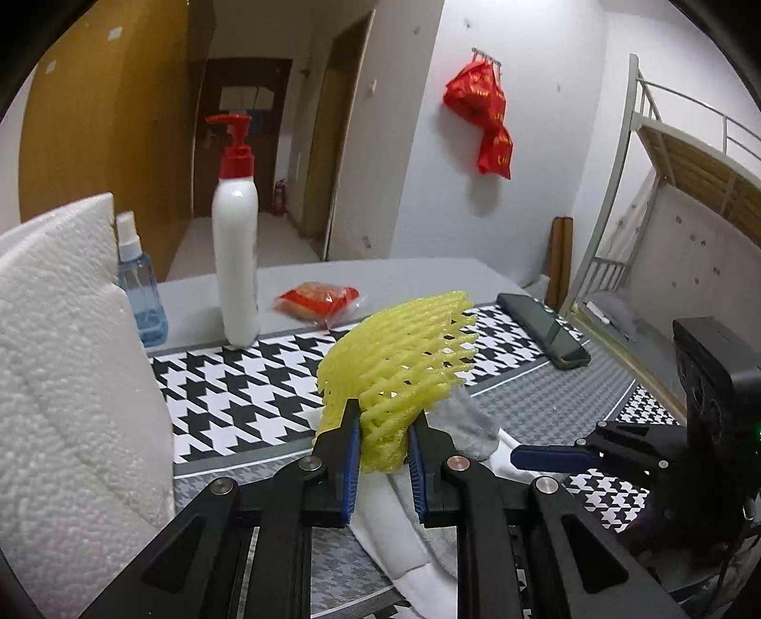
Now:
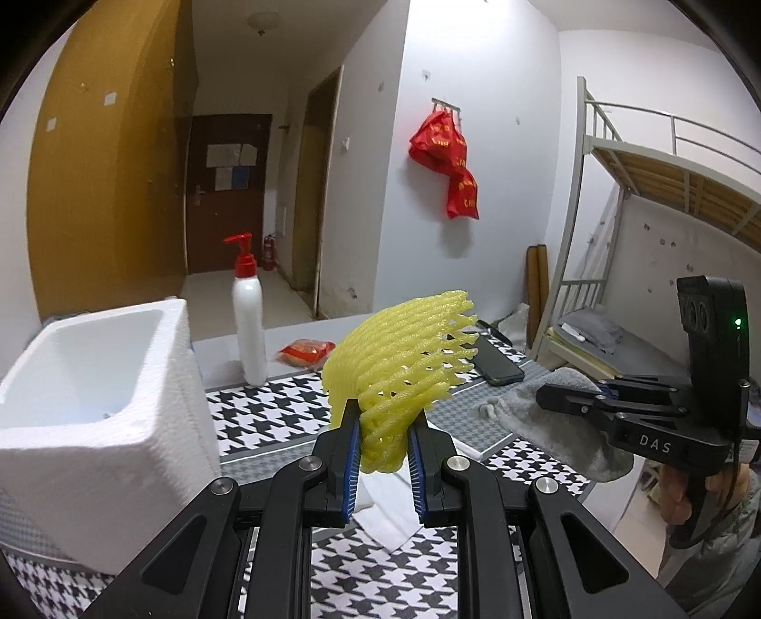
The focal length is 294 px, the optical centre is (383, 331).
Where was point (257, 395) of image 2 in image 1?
[240, 362]
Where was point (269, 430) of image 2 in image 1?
[253, 422]
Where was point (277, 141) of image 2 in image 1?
[295, 86]
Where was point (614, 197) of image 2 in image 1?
[649, 182]
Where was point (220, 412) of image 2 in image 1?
[183, 386]
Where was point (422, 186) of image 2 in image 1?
[454, 136]
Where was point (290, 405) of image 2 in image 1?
[289, 380]
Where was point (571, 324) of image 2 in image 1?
[597, 305]
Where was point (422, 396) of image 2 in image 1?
moved
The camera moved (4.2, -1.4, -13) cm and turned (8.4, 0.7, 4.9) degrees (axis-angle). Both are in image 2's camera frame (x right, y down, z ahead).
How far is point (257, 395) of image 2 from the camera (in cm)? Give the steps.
Same point in image 1: (240, 362)
Lens distortion: too large to triangulate
Depth ≈ 35.5 cm
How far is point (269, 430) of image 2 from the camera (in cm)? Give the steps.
Same point in image 1: (253, 422)
Lens distortion: too large to triangulate
Depth ≈ 30.6 cm
